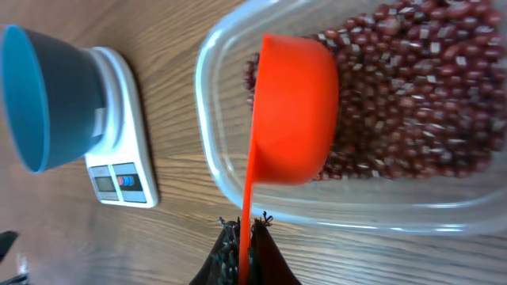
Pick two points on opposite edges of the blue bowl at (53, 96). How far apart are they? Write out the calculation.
Real size ≈ 13.8 cm
Edge pixels: (41, 34), (66, 162)
Size in pixels = √((66 − 41)² + (162 − 34)²) = 130 px
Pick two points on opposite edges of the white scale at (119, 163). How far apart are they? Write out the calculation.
Real size ≈ 21.1 cm
Edge pixels: (96, 48), (127, 205)
Size in pixels = √((127 − 96)² + (205 − 48)²) = 160 px
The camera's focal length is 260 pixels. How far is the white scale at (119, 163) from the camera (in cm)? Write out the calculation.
Distance from the camera = focal length × real size / size in pixels = 260 × 21.1 / 160 = 34.3 cm
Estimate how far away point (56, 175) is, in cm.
56.5
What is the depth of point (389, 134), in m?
0.141
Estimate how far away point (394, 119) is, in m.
0.140
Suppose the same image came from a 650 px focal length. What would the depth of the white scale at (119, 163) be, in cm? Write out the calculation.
Distance from the camera = focal length × real size / size in pixels = 650 × 21.1 / 160 = 85.7 cm
